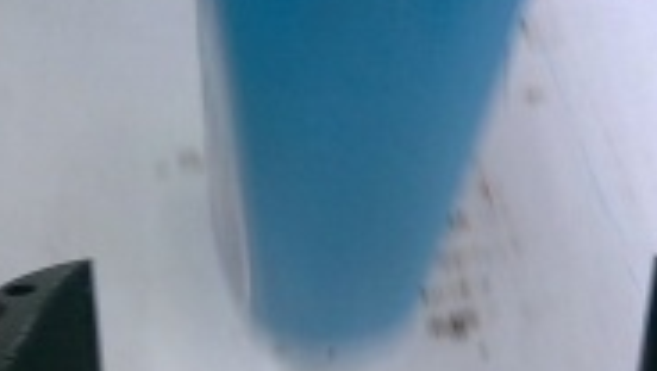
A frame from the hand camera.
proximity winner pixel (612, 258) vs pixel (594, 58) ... Pixel (612, 258)
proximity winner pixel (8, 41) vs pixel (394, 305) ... Pixel (394, 305)
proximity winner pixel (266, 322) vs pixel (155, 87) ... Pixel (266, 322)
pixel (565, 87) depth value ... 11.4 inches
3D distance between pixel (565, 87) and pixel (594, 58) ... 0.7 inches
